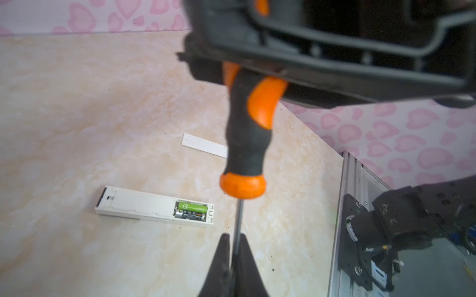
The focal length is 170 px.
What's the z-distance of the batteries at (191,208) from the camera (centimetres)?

24.6 cm

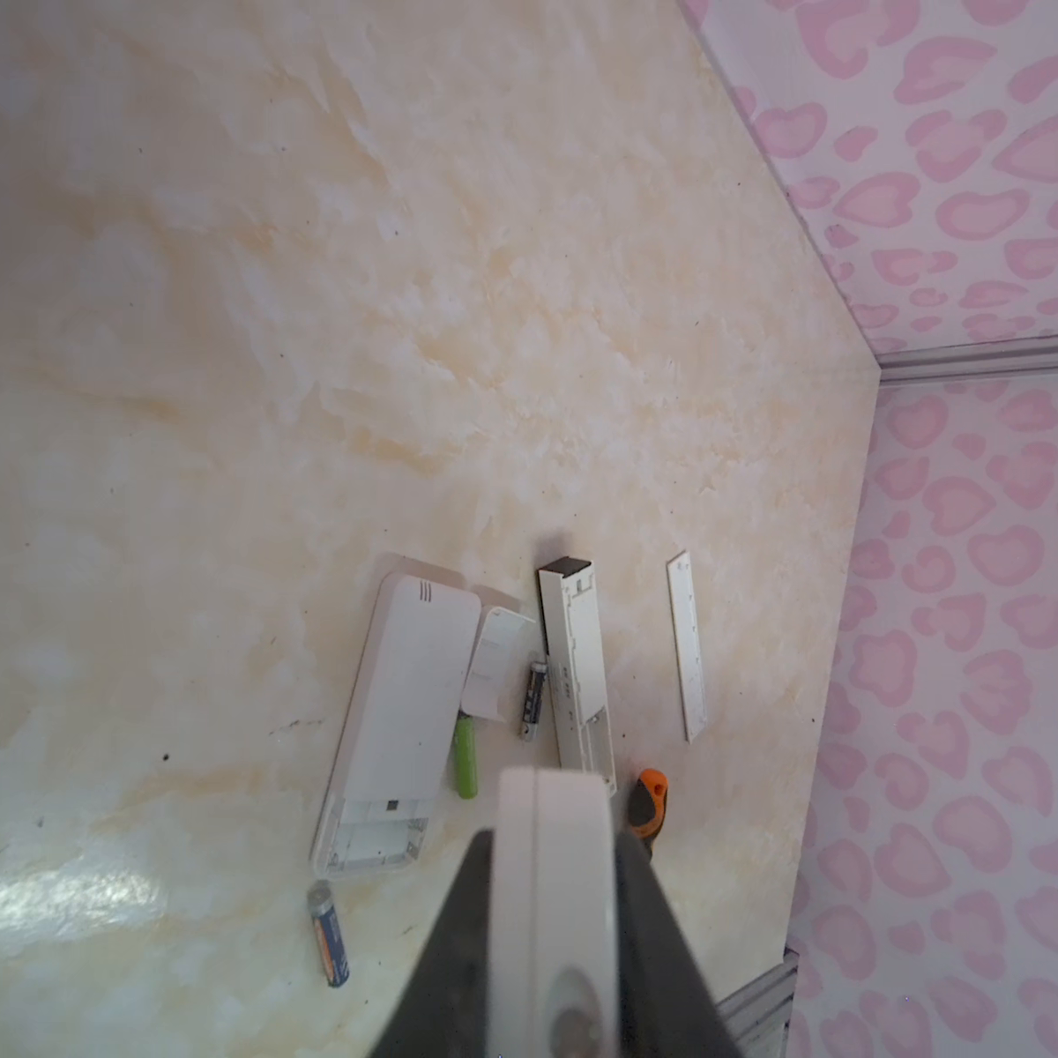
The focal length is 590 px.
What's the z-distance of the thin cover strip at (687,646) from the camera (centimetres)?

47.7 cm

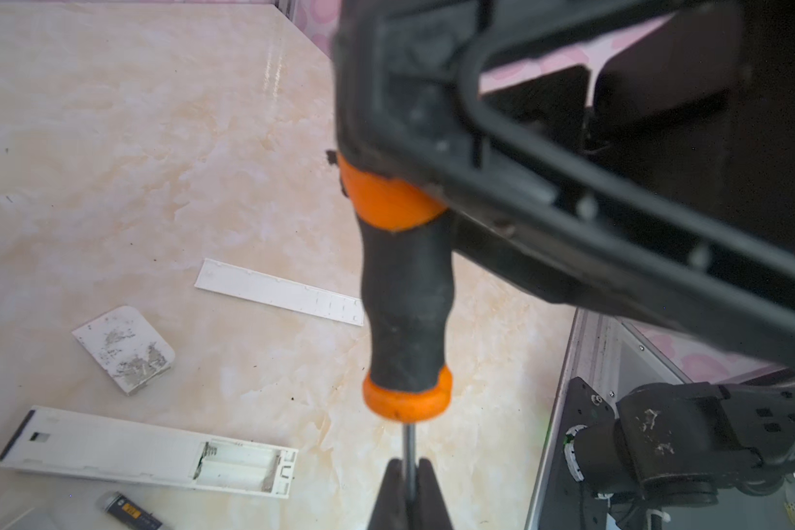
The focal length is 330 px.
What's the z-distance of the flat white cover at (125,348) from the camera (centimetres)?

22.6 cm

